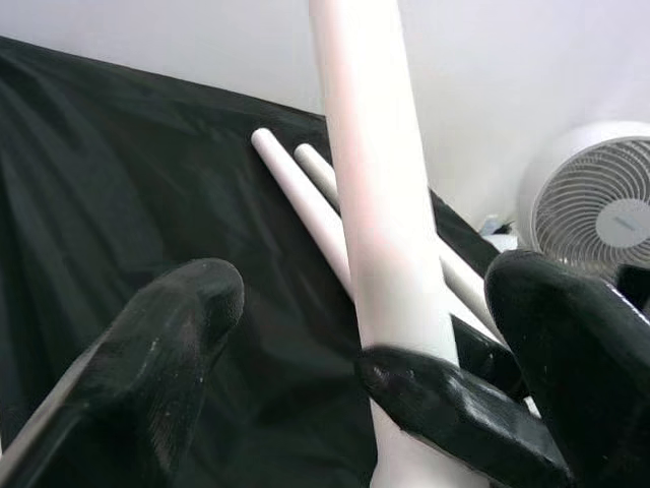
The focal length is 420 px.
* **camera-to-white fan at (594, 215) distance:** 25.8 in
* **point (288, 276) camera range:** 12.8 in
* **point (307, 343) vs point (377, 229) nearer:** Point (377, 229)
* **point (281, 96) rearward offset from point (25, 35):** 10.0 in
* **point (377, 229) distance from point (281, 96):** 23.2 in
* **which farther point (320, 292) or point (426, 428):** Point (320, 292)
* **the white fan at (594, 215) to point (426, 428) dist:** 27.2 in
